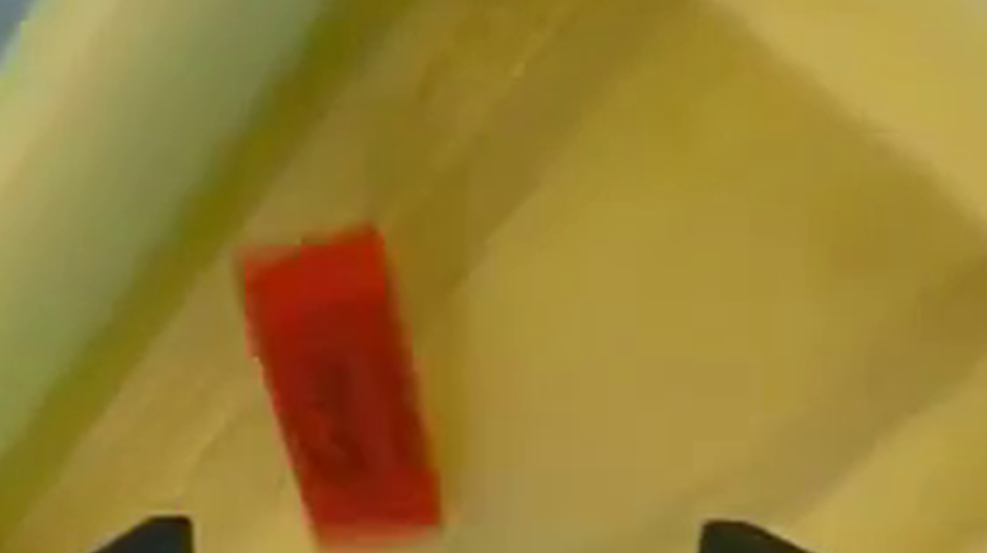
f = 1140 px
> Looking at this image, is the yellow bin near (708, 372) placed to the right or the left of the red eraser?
Right
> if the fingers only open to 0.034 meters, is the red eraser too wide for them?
No
